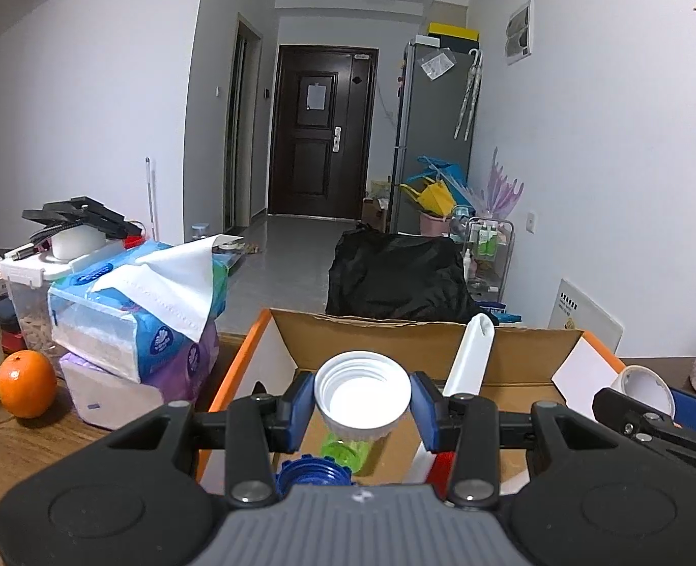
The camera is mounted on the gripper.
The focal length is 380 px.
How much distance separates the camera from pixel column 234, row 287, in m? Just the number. 2.46
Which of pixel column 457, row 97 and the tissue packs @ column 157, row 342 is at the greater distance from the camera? pixel column 457, row 97
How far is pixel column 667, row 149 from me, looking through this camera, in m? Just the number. 0.69
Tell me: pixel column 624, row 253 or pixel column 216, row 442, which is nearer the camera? pixel column 216, row 442
